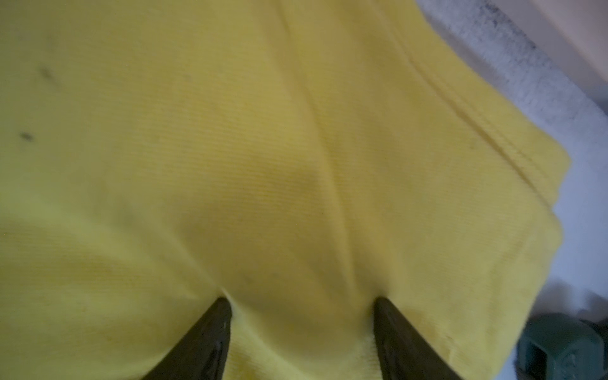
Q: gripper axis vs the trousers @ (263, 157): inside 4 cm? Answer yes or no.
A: no
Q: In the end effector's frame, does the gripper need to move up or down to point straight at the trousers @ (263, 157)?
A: up
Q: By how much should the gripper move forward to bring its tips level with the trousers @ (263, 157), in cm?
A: 1.9 cm
